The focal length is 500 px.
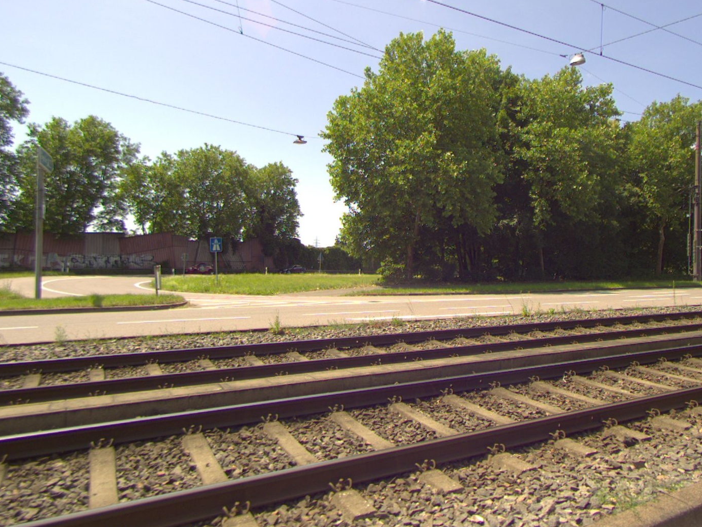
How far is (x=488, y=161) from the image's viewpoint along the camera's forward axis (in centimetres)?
2682

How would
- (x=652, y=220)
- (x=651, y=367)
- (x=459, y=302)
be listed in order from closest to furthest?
(x=651, y=367)
(x=459, y=302)
(x=652, y=220)

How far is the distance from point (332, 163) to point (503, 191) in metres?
17.0

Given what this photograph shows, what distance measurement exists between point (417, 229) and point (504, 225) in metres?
6.14

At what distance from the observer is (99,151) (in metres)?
55.2

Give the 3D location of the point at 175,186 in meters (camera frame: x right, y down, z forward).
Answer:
(-21.54, -9.08, 62.42)

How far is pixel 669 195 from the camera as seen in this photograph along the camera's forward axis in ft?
128

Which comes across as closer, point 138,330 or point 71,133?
point 138,330

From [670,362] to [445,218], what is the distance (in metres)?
27.7

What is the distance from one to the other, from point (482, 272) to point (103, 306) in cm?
2763

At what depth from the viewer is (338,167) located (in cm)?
3082

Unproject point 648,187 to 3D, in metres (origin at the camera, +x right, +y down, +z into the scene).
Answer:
(23.52, -5.79, 38.46)

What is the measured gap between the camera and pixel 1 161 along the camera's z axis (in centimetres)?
5027

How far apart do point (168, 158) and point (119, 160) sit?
599cm

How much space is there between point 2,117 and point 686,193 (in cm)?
6359

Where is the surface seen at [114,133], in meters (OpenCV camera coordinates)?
(-25.14, -13.38, 54.40)

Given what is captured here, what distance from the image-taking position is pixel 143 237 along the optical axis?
62265 millimetres

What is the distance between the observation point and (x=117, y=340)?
8.17 metres

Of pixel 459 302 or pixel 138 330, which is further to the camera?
pixel 459 302

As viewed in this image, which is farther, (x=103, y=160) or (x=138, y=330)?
(x=103, y=160)

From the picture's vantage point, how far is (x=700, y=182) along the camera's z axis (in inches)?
1491

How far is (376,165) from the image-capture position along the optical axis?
102 feet

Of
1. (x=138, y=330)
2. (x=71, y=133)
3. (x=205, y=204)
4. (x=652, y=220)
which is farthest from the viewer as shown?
(x=205, y=204)
